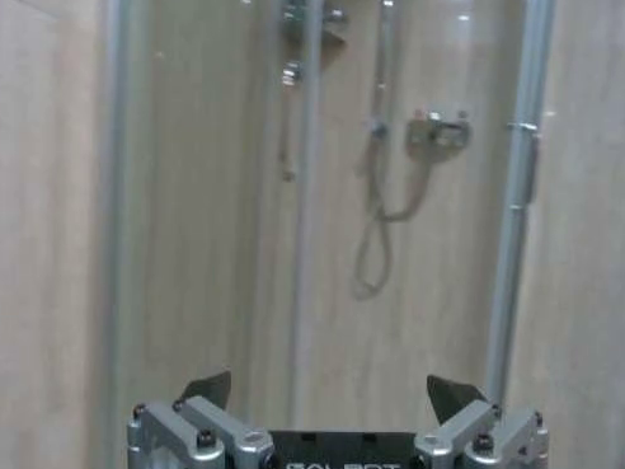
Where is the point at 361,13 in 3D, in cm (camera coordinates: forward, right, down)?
(155.3, 18.4, -61.5)

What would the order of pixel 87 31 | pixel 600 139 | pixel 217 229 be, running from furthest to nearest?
pixel 600 139, pixel 217 229, pixel 87 31

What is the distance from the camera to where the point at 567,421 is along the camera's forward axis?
4.353 feet

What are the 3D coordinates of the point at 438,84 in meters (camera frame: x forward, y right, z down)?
(1.462, 0.445, -0.394)

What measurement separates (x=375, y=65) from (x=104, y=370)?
1.162 m

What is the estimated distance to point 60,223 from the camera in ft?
2.718

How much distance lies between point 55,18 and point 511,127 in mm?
994

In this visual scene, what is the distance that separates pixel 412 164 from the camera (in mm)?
1496

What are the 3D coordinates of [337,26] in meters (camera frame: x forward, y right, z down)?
(1.564, 0.095, -0.584)

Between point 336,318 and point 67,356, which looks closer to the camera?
point 67,356

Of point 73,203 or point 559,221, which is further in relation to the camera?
point 559,221

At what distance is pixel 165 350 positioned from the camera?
3.700 feet

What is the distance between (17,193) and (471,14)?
4.486ft

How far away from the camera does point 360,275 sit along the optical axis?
5.159 feet

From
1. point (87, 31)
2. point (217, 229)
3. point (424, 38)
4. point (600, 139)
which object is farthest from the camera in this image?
point (424, 38)

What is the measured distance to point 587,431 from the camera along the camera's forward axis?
1.306m

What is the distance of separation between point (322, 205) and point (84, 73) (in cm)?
90.5

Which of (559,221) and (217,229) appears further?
(559,221)

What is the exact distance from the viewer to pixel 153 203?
101.4 centimetres

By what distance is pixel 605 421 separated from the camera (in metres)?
1.287

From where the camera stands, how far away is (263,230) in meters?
1.563

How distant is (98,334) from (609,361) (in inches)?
57.39

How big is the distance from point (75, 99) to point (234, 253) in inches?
24.75
